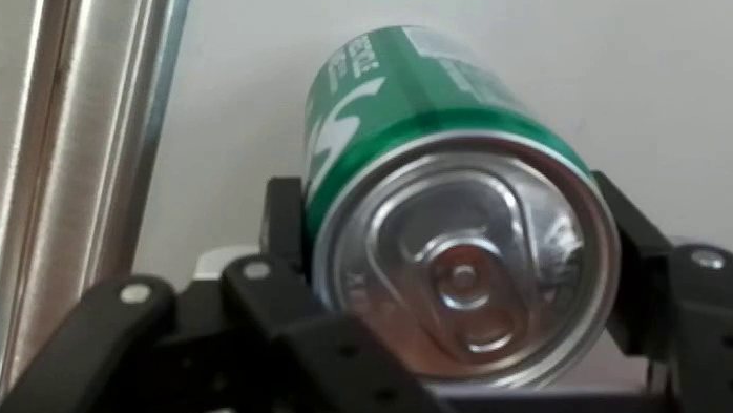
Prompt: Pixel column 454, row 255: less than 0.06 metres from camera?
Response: No

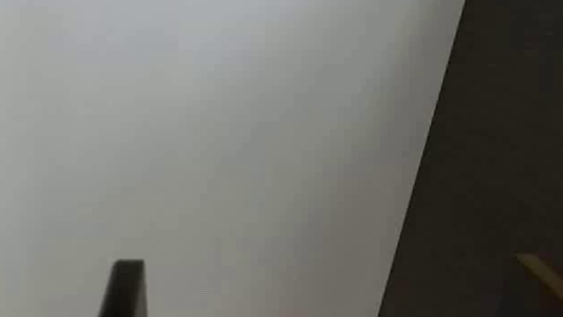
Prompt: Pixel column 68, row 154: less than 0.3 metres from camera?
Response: No

